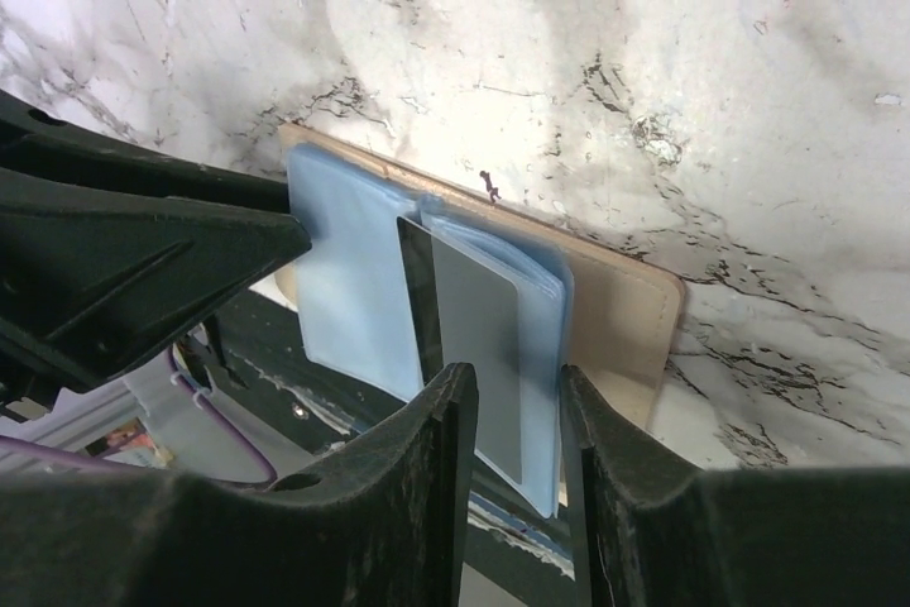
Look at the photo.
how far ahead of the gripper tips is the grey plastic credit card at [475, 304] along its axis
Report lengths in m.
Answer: 0.023
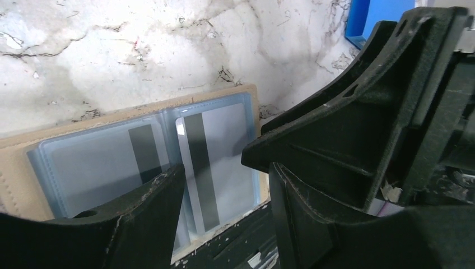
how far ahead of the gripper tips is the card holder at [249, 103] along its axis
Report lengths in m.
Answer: 0.056
